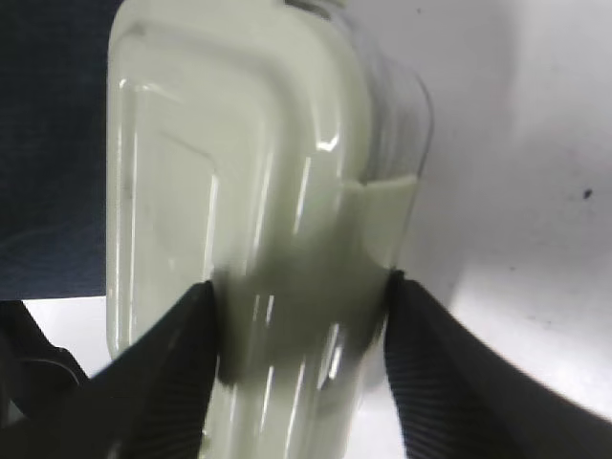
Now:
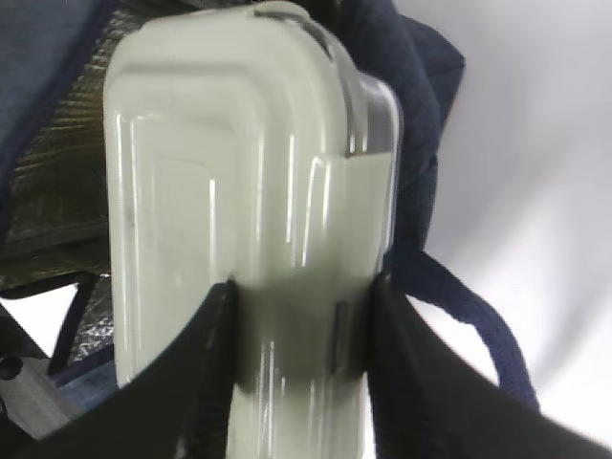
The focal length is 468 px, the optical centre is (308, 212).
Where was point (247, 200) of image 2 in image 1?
moved
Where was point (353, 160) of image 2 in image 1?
moved
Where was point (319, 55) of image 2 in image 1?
moved
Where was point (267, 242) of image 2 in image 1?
moved
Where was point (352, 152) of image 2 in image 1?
moved
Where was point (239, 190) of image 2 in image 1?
moved
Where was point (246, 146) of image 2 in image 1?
moved
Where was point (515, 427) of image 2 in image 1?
on the gripper
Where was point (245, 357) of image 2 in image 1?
on the gripper
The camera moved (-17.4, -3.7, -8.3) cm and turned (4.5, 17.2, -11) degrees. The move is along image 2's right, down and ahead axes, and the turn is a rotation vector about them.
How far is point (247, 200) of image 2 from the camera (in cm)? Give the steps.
Same point in image 1: it moved, so can't triangulate
Depth ≈ 10.8 cm
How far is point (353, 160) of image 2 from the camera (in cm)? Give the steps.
Same point in image 1: it moved, so can't triangulate
Depth ≈ 9.8 cm
